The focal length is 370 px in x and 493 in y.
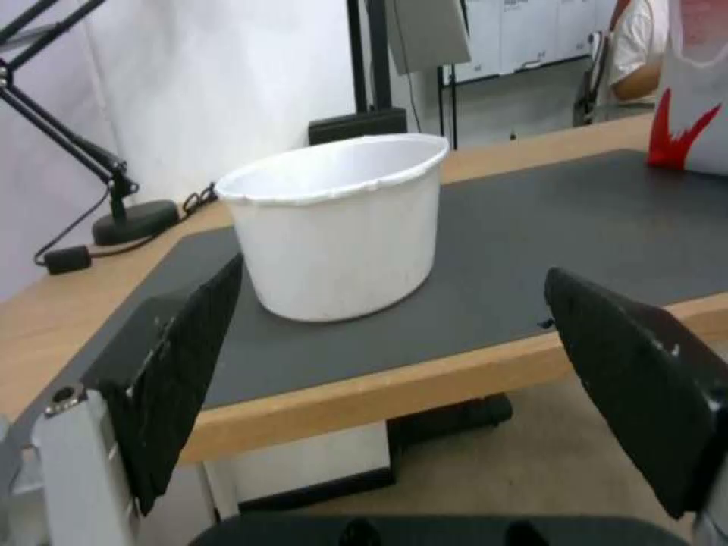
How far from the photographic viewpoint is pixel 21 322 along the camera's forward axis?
1.388ft

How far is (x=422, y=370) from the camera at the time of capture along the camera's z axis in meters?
0.266

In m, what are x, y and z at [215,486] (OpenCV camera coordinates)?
(-0.413, 0.444, 1.025)

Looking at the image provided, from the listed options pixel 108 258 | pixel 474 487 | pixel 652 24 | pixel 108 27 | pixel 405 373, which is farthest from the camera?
pixel 652 24

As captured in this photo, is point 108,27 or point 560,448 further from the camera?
point 560,448

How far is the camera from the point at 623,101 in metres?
1.846

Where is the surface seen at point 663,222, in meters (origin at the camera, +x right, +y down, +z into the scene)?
(0.323, -0.042, 0.390)

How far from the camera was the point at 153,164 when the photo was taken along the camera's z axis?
0.816 m

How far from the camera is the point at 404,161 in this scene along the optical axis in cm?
43.2

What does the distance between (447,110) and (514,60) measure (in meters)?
0.590

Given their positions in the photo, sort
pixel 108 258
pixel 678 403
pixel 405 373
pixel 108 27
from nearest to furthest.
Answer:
pixel 678 403 < pixel 405 373 < pixel 108 258 < pixel 108 27

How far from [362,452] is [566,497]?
595 millimetres

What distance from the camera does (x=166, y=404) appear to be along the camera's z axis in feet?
0.261

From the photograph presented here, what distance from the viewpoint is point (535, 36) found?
279.6 centimetres

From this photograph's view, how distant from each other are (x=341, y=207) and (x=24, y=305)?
0.462 meters

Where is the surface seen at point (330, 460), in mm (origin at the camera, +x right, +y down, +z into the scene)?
(-100, 425, 1122)

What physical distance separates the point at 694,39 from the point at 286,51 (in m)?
0.683

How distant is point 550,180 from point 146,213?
0.689 meters

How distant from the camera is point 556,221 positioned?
0.435 metres

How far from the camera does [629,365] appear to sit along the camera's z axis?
3.33 inches

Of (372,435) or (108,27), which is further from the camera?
(372,435)

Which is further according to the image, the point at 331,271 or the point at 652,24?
the point at 652,24

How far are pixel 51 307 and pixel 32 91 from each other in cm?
48.5
